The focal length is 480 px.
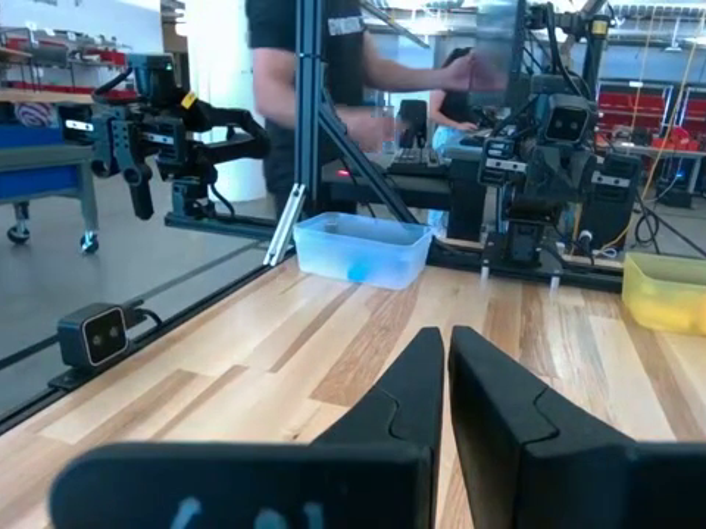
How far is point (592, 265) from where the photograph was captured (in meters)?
0.749

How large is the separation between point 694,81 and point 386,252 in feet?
14.846

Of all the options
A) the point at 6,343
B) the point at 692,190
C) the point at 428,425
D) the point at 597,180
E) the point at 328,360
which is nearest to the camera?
the point at 428,425

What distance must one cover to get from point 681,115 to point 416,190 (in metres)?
3.952

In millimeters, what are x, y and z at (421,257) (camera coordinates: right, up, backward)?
(104, 10, -717)

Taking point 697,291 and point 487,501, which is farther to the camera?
point 697,291

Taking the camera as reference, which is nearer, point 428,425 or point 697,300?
point 428,425

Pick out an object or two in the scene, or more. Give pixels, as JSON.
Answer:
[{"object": "person", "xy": [280, 85]}]

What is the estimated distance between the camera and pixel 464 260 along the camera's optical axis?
759 millimetres

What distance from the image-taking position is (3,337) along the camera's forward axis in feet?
6.821

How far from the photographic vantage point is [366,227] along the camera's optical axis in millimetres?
786

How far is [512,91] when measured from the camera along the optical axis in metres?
0.638

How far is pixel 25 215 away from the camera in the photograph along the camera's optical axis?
3.471 metres

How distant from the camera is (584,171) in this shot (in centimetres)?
50.9

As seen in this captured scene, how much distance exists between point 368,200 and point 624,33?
4.254m

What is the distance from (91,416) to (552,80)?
1.957 ft

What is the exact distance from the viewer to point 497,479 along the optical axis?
0.066 m

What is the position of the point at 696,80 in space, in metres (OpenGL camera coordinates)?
(2.929, 1.579, -3.803)
